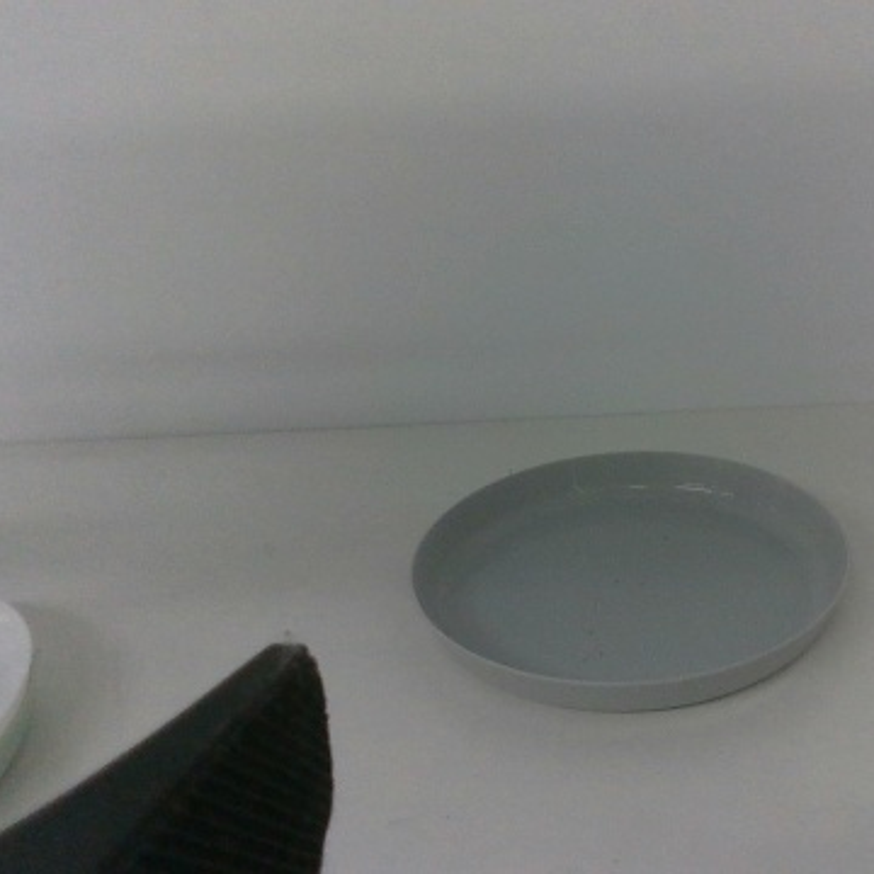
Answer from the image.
> How far are the gripper fingertips from the grey bowl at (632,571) (millimeters)? A rough figure will do. Don't use digits.
Three hundred seventy-four millimetres.
